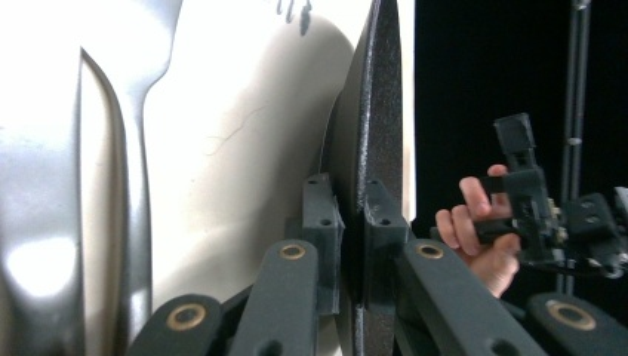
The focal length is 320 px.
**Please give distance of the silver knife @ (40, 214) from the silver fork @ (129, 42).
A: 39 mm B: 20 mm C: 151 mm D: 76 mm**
A

